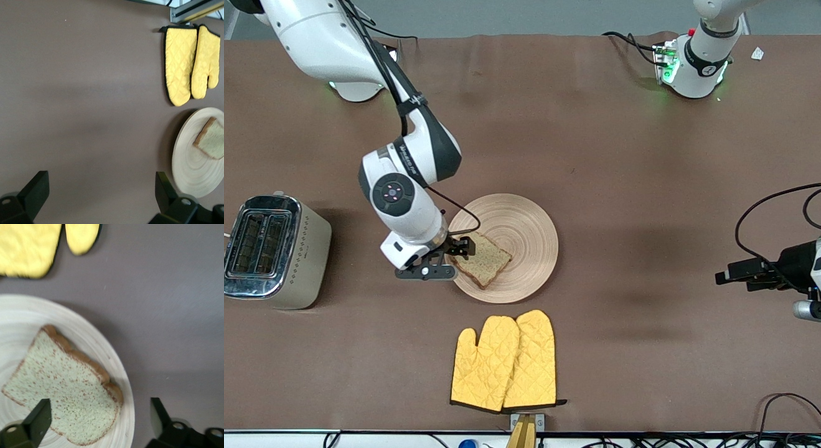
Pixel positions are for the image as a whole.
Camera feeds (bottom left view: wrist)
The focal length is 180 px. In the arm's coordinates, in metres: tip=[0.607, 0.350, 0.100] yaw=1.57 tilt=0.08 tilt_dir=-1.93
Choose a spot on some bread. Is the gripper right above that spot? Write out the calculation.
Bread: pixel (65, 385)
Going straight down, the gripper lands at: (107, 381)
Error right in the picture ~ -0.054 m
Error up in the picture ~ -0.008 m
Picture right, in the arm's axes = (cos(yaw), sin(yaw)) = (cos(1.57), sin(1.57)) = (0.001, 1.000)
Picture up, in the arm's axes = (-sin(yaw), cos(yaw)) = (-1.000, 0.001)
Move = error right * picture right + error up * picture up = -0.054 * (0.001, 1.000) + (-0.008) * (-1.000, 0.001) = (0.008, -0.054) m
Goal = tip + move = (0.607, 0.350) + (0.008, -0.054) = (0.615, 0.296) m
Length of the move = sqrt(0.008**2 + (-0.054)**2) = 0.055 m
Lined up (within 0.02 m)? 0.055 >= 0.02, so no
